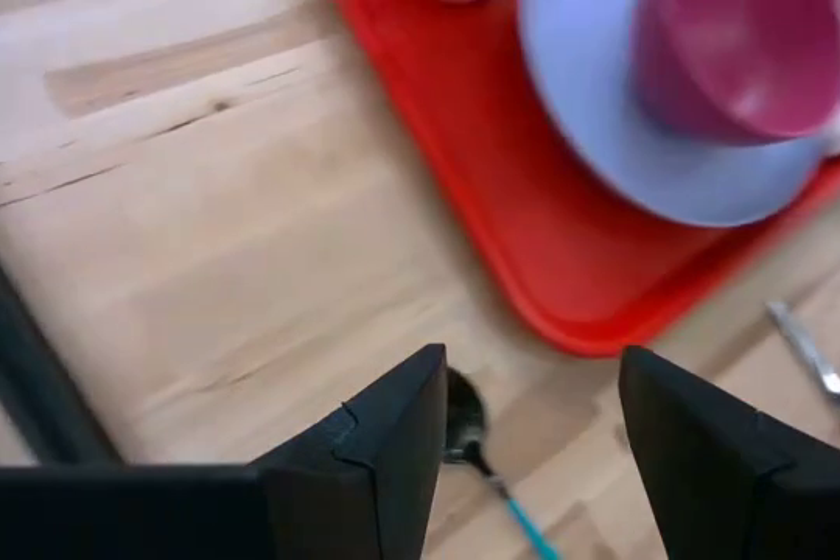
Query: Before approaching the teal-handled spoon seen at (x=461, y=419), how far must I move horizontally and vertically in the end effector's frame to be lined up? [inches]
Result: left 1.2, down 4.4
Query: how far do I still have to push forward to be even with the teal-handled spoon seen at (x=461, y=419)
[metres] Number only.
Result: 0.144
